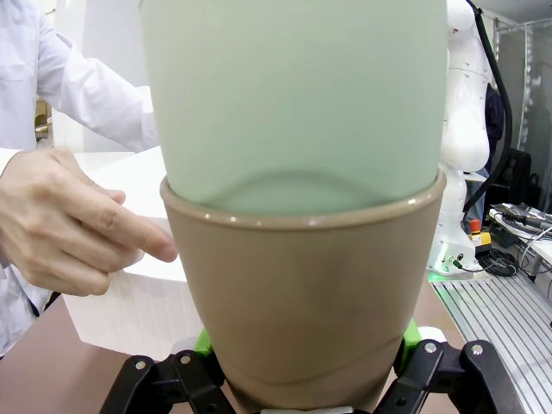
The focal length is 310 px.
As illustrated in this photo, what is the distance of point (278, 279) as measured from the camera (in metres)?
0.065

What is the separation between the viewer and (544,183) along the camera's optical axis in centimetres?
233.2

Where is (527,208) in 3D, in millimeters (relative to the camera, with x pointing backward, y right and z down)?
(-1044, 1082, -18)

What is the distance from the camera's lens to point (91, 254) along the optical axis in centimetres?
16.8

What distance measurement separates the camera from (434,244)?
30.83 inches

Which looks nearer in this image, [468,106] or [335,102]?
[335,102]

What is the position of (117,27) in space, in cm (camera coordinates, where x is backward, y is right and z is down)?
(-177.8, -115.5, -134.4)

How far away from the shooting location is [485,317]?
0.599 meters

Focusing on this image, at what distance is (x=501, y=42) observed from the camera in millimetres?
2907

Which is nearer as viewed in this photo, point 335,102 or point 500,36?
point 335,102

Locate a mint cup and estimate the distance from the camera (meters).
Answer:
[293, 94], 0.052 meters

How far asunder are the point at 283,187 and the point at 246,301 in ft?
0.093

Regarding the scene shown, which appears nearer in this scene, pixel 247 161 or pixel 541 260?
pixel 247 161

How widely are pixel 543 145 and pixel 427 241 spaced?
364.6 centimetres

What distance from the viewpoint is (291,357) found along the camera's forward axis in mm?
76

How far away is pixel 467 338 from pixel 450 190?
0.383 meters

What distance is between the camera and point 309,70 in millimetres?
50

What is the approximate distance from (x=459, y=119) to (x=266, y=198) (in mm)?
753

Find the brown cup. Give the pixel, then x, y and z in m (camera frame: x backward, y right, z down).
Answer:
(303,301), at (-0.067, 0.006, 0.020)
